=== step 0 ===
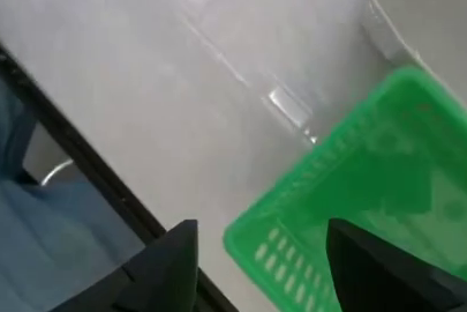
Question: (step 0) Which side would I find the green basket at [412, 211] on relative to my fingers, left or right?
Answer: right

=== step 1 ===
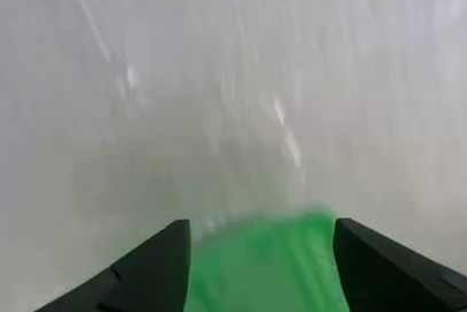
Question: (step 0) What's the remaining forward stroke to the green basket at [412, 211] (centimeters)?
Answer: 9.4 cm

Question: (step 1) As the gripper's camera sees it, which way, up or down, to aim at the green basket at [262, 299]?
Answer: down

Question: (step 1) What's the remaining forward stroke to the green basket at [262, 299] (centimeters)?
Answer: 6.9 cm

